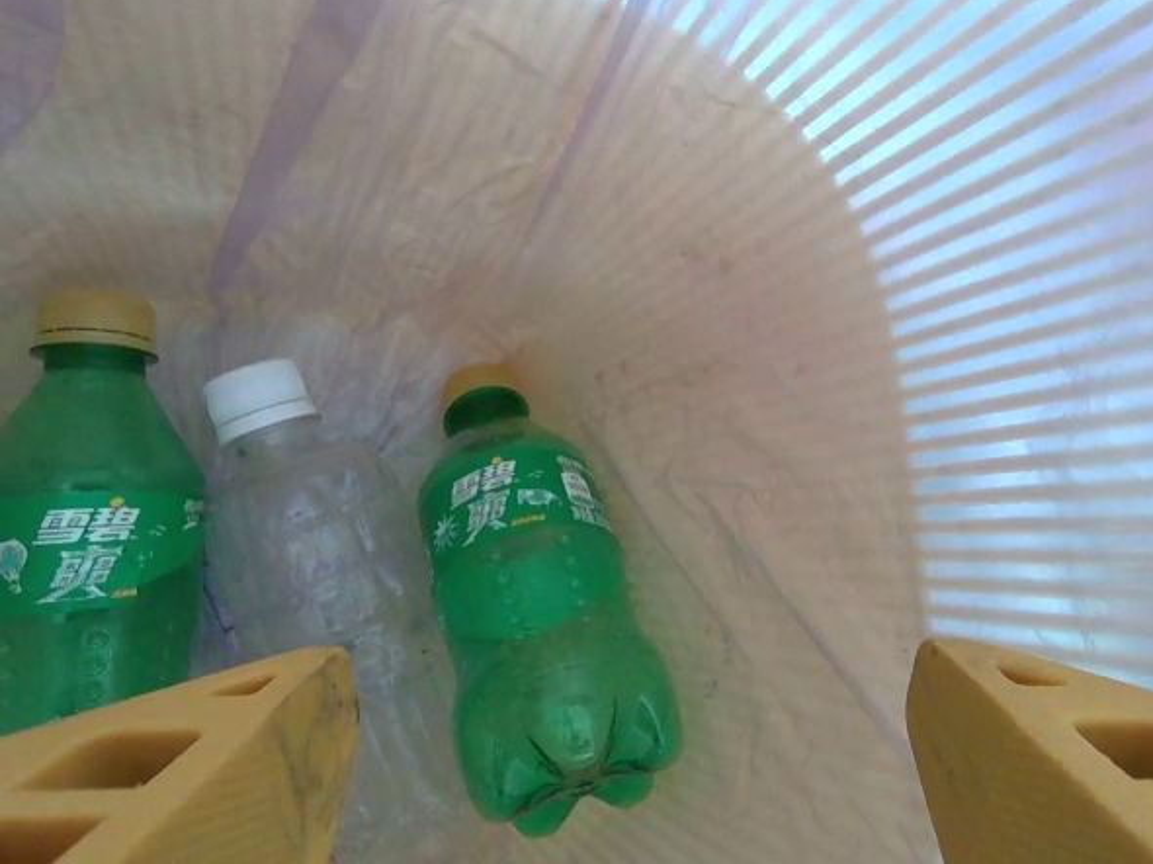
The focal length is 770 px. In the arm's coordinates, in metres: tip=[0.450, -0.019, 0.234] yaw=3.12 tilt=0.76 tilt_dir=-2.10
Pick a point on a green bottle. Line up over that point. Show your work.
Green bottle: at (528, 591)
Going straight down, the gripper lands at: (413, 607)
Error right in the image ≈ 0.025 m
Error up in the image ≈ 0.007 m
Image right, in the arm's axes = (cos(yaw), sin(yaw)) = (cos(3.12), sin(3.12)) = (-1.000, 0.022)
Image up, in the arm's axes = (-sin(yaw), cos(yaw)) = (-0.022, -1.000)
Move = error right × image right + error up × image up = 0.025 × (-1.000, 0.022) + 0.007 × (-0.022, -1.000) = (-0.025, -0.006) m
Target = tip + move = (0.450, -0.019) + (-0.025, -0.006) = (0.425, -0.025) m
Distance to move = √((-0.025)² + (-0.006)²) = 0.026 m
Lined up already (within 0.02 m)? 0.026 ≥ 0.02, so no
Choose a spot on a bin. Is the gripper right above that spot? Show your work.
Bin: at (782, 315)
Going straight down, the gripper lands at: (413, 607)
Error right in the image ≈ 0.066 m
Error up in the image ≈ 0.070 m
Image right, in the arm's axes = (cos(yaw), sin(yaw)) = (cos(3.12), sin(3.12)) = (-1.000, 0.022)
Image up, in the arm's axes = (-sin(yaw), cos(yaw)) = (-0.022, -1.000)
Move = error right × image right + error up × image up = 0.066 × (-1.000, 0.022) + 0.070 × (-0.022, -1.000) = (-0.068, -0.069) m
Target = tip + move = (0.450, -0.019) + (-0.068, -0.069) = (0.382, -0.088) m
Distance to move = √((-0.068)² + (-0.069)²) = 0.097 m
Lined up (within 0.02 m)? 0.097 ≥ 0.02, so no
